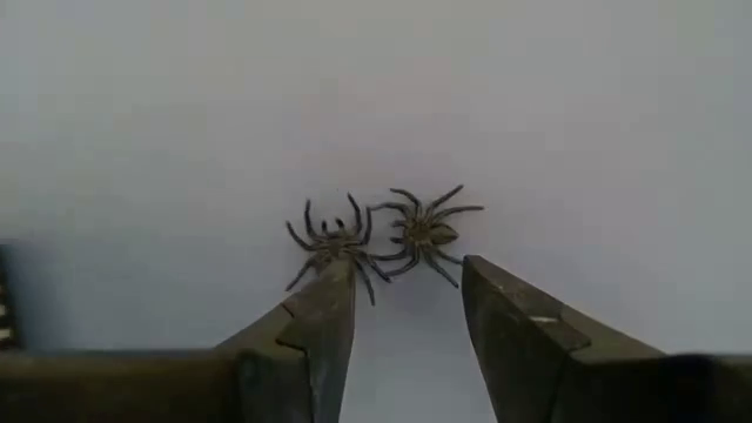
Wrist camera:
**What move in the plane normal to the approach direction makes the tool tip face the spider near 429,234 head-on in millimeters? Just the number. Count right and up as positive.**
+6, +8

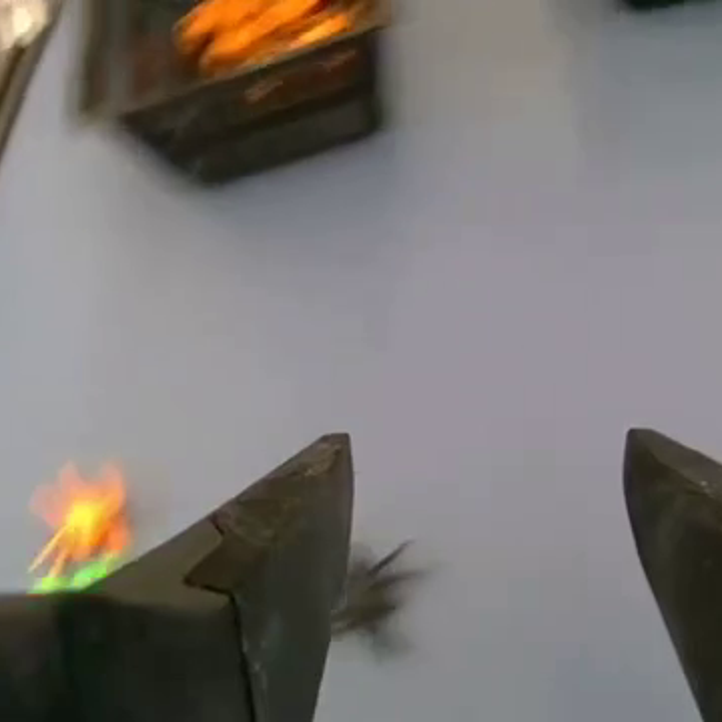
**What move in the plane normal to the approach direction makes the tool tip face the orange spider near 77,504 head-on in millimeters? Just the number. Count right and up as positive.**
-118, -57

